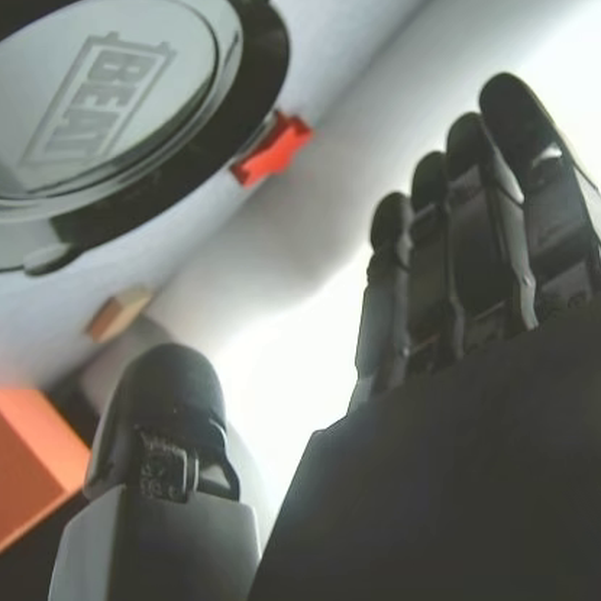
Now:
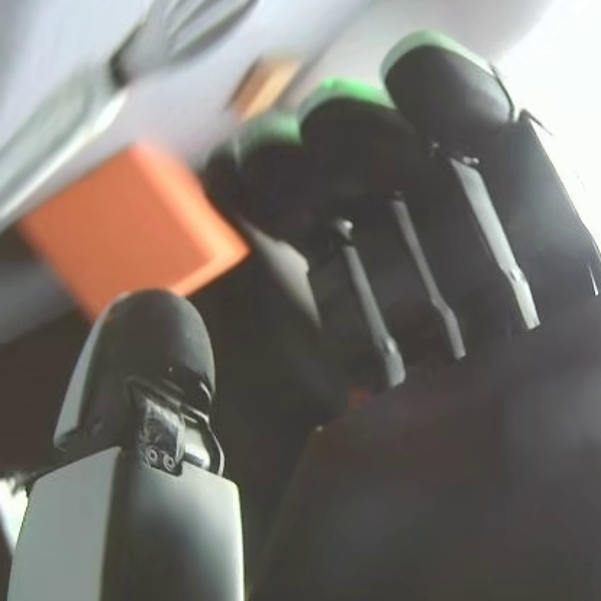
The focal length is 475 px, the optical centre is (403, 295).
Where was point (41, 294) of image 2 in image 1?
out of view
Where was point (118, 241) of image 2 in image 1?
out of view
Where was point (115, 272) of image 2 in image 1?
out of view
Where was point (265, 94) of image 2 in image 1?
[119, 321]
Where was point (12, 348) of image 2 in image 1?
out of view
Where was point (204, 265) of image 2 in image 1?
[54, 499]
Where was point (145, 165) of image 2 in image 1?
out of view
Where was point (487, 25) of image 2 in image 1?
[312, 251]
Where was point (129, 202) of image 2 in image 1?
out of view
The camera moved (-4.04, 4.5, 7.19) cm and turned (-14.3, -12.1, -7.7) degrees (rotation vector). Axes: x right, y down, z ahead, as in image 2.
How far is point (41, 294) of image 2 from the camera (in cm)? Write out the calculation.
In image 1: out of view, so can't triangulate
Depth ~ 50.1 cm
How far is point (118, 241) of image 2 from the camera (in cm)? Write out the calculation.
In image 1: out of view, so can't triangulate
Depth ~ 35.3 cm
